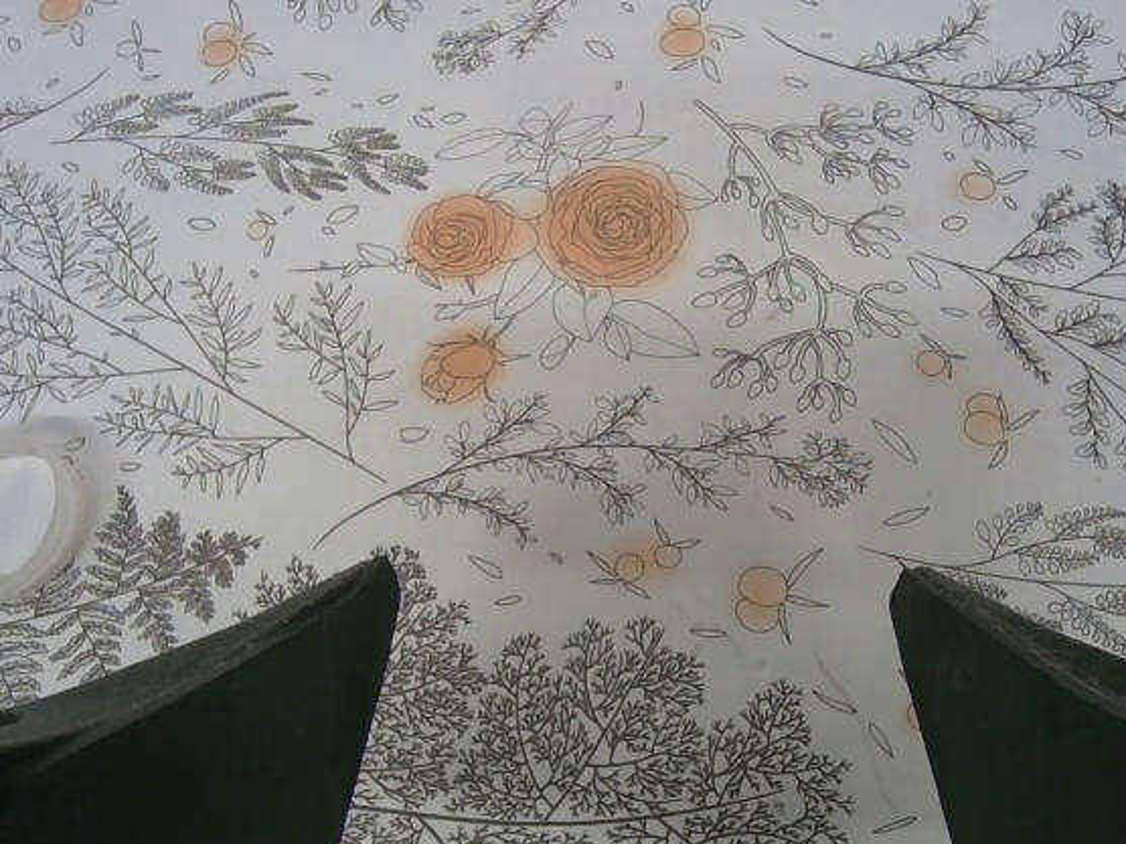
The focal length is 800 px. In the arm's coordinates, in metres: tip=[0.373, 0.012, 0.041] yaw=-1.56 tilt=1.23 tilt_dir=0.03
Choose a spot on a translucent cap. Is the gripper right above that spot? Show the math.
Translucent cap: at (31, 519)
Where the gripper would land: (652, 617)
Gap right in the picture ≈ -0.152 m
Gap up in the picture ≈ 0.025 m
Picture right, in the arm's axes = (cos(yaw), sin(yaw)) = (cos(-1.56), sin(-1.56)) = (0.011, -1.000)
Picture up, in the arm's axes = (-sin(yaw), cos(yaw)) = (1.000, 0.011)
Move = gap right × picture right + gap up × picture up = -0.152 × (0.011, -1.000) + 0.025 × (1.000, 0.011) = (0.023, 0.152) m
Goal = tip + move = (0.373, 0.012) + (0.023, 0.152) = (0.396, 0.164) m
Length of the move = √(0.023² + 0.152²) = 0.154 m
Lined up (within 0.02 m)? 0.154 ≥ 0.02, so no
